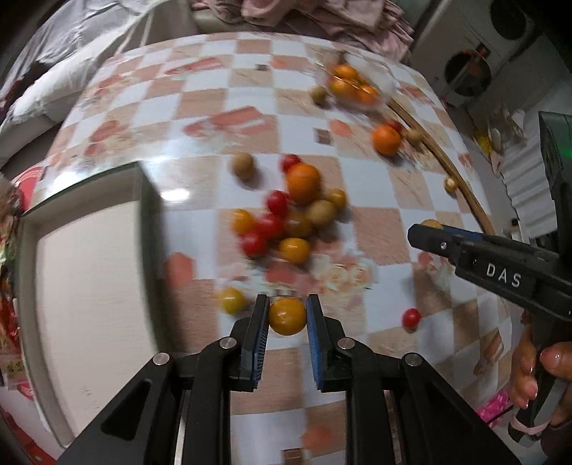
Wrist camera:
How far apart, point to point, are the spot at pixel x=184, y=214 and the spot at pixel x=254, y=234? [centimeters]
7.4 cm
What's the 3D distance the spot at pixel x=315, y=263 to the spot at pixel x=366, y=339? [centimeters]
8.9 cm
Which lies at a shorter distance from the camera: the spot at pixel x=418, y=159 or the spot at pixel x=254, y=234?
the spot at pixel x=254, y=234
